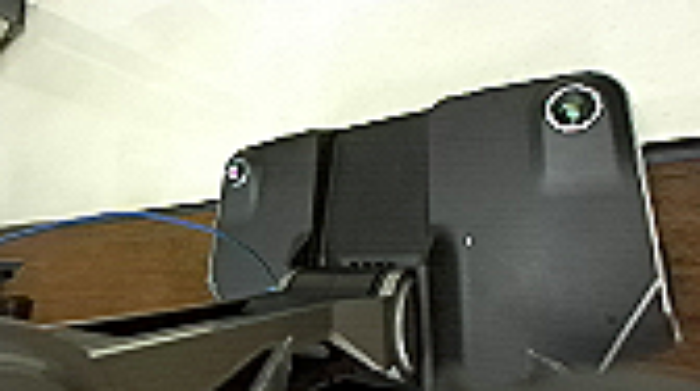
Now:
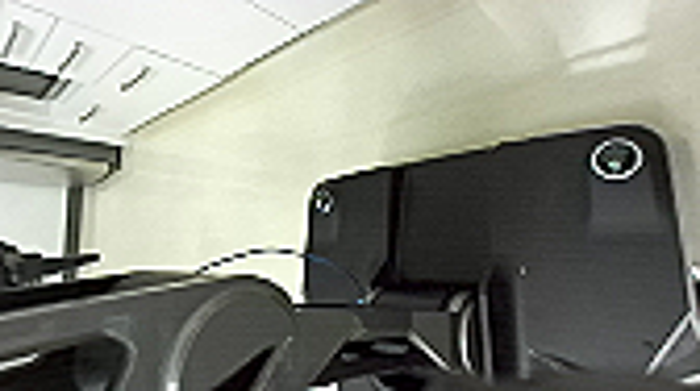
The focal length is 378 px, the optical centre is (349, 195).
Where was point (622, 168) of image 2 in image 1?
[581, 117]
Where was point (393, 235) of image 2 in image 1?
[319, 209]
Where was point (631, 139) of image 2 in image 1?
[589, 85]
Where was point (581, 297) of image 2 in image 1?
[535, 268]
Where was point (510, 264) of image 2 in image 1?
[454, 233]
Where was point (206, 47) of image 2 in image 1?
out of view
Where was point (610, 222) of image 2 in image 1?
[567, 180]
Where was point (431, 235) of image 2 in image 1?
[363, 208]
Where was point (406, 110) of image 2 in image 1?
[339, 82]
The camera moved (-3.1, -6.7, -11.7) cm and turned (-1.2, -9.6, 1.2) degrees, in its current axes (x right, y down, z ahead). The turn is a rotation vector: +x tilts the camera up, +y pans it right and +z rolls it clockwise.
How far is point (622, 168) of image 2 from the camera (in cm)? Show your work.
In image 1: (581, 117)
Lens distortion: small
Without the rotation = (581, 117) rotated by (1.2, 9.6, -1.2) degrees = (679, 92)
Shift in y = 92 − 168 = -76 px
Pixels from centre = 92 − 195 = -103 px
Depth = (focal length × move down − pixels from centre × move ahead) / shift = (378 × (-6.7) − (-103) × (-11.7)) / (-76) = (-2532.6 − 1205.1) / (-76) = -3737.7 / (-76) = 49.2 cm
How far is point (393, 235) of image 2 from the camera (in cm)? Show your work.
In image 1: (319, 209)
Lens distortion: small
Without the rotation = (319, 209) rotated by (1.2, 9.6, -1.2) degrees = (383, 201)
Shift in y = 201 − 235 = -34 px
Pixels from centre = 201 − 195 = 6 px
Depth = (focal length × move down − pixels from centre × move ahead) / shift = (378 × (-6.7) − 6 × (-11.7)) / (-34) = (-2532.6 − (-70.2)) / (-34) = -2462.4 / (-34) = 72.4 cm
